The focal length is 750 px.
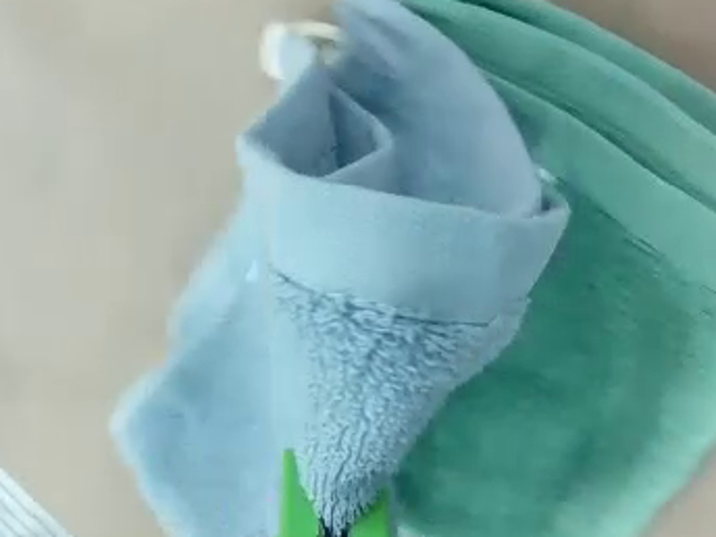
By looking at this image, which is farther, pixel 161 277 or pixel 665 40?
pixel 161 277

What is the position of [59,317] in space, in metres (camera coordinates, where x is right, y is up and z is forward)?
(-0.163, -0.026, 0.389)

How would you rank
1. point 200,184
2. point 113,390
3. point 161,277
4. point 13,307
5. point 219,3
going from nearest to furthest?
point 219,3 < point 200,184 < point 161,277 < point 113,390 < point 13,307

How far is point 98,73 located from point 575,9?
21.8cm

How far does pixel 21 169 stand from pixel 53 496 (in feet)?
0.698

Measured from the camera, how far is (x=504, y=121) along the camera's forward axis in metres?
0.192

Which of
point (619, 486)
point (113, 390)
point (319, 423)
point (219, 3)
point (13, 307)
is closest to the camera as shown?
point (319, 423)

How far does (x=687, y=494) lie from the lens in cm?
24.5

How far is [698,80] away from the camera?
21.1 cm

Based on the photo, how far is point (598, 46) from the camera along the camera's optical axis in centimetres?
21.6

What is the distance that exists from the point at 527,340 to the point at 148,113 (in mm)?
193

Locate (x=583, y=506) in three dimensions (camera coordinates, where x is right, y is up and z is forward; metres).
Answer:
(0.074, -0.077, 0.229)

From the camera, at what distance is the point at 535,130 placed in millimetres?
219

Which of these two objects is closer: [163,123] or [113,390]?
[163,123]

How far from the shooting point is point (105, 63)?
32.6 cm

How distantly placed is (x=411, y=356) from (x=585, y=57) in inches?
4.94

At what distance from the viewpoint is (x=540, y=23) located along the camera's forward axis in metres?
0.223

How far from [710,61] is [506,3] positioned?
6.6 centimetres

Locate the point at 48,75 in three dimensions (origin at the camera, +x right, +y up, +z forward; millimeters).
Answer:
(-154, 97, 347)

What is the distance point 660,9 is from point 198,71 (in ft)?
0.601

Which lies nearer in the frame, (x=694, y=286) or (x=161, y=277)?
(x=694, y=286)

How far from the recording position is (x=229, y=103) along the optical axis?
297mm

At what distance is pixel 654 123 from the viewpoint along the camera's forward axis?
7.78 inches
